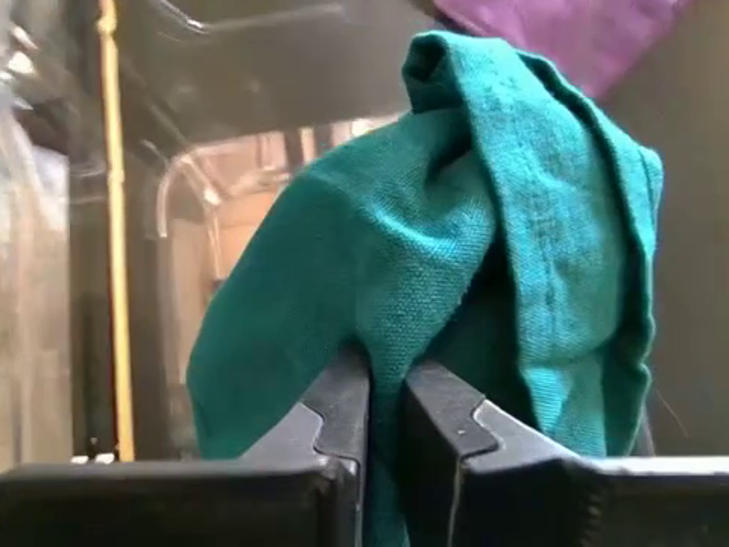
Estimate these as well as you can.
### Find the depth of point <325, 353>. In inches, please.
3.8 inches.

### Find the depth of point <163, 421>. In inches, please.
8.6 inches.

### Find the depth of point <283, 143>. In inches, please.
9.2 inches.

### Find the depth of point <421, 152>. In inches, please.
3.9 inches.

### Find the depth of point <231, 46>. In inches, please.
9.4 inches.

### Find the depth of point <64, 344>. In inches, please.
8.8 inches.

